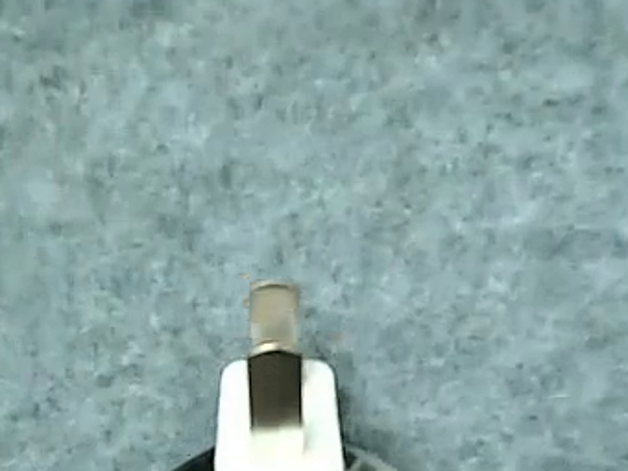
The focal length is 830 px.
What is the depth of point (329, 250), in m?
0.11
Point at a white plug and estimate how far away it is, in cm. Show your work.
Position in the image: (277, 447)
Edge pixels: (215, 458), (342, 458)
Size in pixels = 342 - 215 = 127 px
Physical size ~ 1.6 cm
Distance from the camera = focal length * physical size / size in pixels = 830 * 1.6 / 127 = 10.5 cm
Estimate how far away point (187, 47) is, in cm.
10.2
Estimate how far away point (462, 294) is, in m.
0.11
